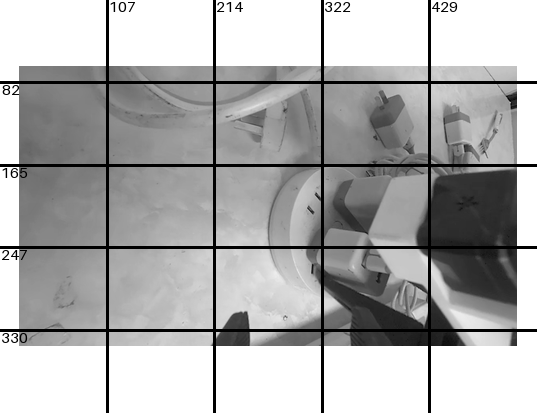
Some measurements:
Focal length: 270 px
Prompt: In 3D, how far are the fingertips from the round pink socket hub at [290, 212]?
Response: Something like 4.2 in.

